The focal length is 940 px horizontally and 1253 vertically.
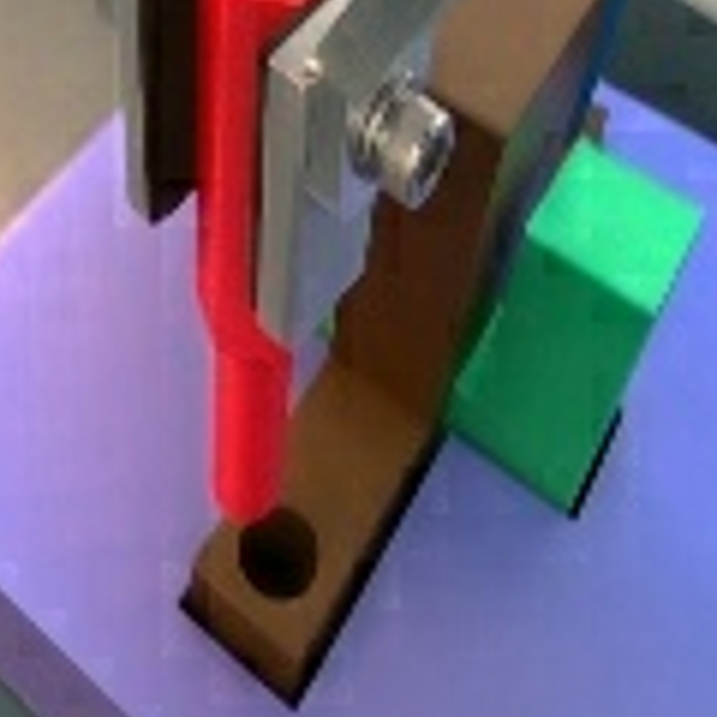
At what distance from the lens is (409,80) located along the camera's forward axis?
118mm

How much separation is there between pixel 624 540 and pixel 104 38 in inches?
10.71

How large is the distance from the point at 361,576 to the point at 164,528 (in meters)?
0.05

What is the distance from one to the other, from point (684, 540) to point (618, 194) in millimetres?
70

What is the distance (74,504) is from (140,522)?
1.7 centimetres

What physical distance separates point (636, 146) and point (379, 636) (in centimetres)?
16.5

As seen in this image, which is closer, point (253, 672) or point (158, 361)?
point (253, 672)

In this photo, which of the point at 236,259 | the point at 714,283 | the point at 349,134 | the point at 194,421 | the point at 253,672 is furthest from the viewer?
the point at 714,283

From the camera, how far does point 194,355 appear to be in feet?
0.82

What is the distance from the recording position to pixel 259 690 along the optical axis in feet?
0.68

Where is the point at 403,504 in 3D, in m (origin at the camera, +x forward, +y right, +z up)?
(0.247, 0.011, -0.029)

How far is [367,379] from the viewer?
0.792 ft

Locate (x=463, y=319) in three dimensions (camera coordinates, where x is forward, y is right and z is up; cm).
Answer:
(21.8, 2.3, 0.6)

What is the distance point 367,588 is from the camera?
0.23 metres

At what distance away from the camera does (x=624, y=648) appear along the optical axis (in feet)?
0.75

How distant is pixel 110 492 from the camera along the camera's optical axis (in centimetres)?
22.5

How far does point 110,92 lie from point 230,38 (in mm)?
273

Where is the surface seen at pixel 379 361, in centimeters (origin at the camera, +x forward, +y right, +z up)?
(23.6, 0.4, -0.1)

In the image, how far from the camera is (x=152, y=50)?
0.14 m

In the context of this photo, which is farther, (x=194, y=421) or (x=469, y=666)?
(x=194, y=421)

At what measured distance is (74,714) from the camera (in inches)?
8.71

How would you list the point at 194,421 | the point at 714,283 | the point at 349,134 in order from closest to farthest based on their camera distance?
the point at 349,134, the point at 194,421, the point at 714,283

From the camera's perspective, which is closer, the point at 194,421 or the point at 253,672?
the point at 253,672
